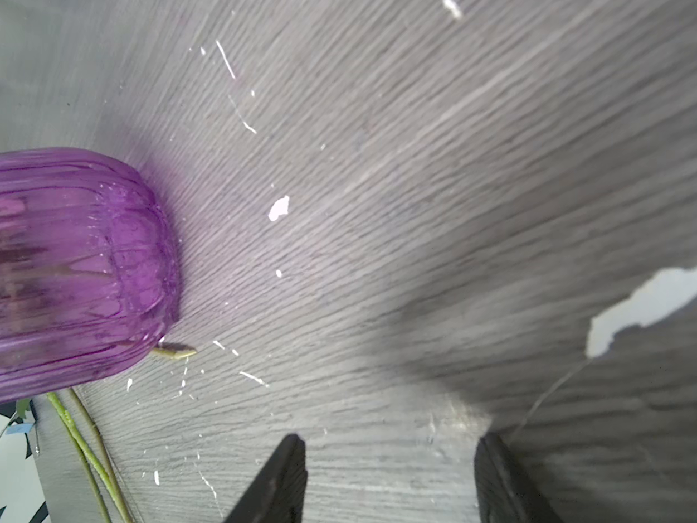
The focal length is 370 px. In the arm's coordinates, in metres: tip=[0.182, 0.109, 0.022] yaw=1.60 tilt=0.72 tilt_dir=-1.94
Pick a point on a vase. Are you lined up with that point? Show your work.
Vase: pixel (10, 271)
Where the gripper would land if it went straight down: (426, 417)
Error right in the image ≈ -0.146 m
Error up in the image ≈ 0.028 m
Image right, in the arm's axes = (cos(yaw), sin(yaw)) = (cos(1.60), sin(1.60)) = (-0.029, 1.000)
Image up, in the arm's axes = (-sin(yaw), cos(yaw)) = (-1.000, -0.029)
Move = error right × image right + error up × image up = -0.146 × (-0.029, 1.000) + 0.028 × (-1.000, -0.029) = (-0.024, -0.147) m
Target = tip + move = (0.182, 0.109) + (-0.024, -0.147) = (0.158, -0.038) m
Length of the move = √((-0.024)² + (-0.147)²) = 0.149 m
Lined up (within 0.02 m)? 0.149 ≥ 0.02, so no
